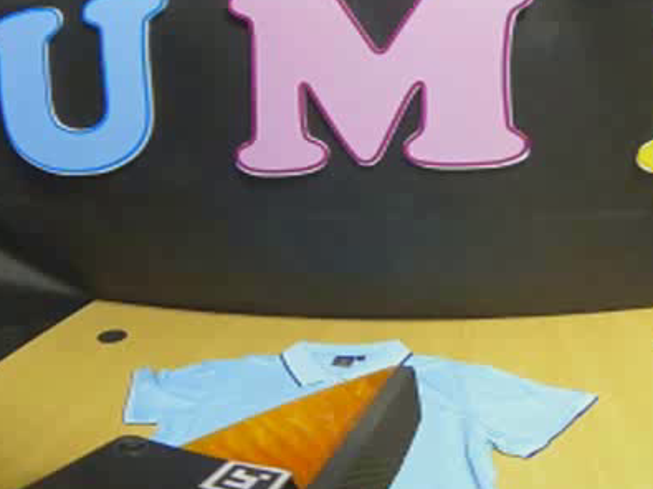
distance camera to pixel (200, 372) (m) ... 0.80
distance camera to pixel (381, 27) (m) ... 0.65
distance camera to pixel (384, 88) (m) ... 0.67
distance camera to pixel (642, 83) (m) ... 0.59
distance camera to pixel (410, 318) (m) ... 0.86
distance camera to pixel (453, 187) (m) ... 0.72
